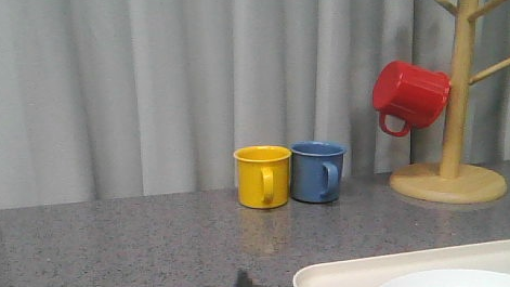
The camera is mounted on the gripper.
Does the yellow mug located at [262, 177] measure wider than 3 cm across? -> Yes
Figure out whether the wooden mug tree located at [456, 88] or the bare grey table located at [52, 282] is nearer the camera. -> Going with the bare grey table.
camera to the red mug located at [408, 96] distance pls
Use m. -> About 0.659 m.
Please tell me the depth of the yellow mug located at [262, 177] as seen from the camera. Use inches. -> It's 26.3 in away.
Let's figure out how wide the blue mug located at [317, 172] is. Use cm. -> Around 6.7 cm, I'd say.
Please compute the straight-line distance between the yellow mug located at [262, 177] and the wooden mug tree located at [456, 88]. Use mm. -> About 279 mm.
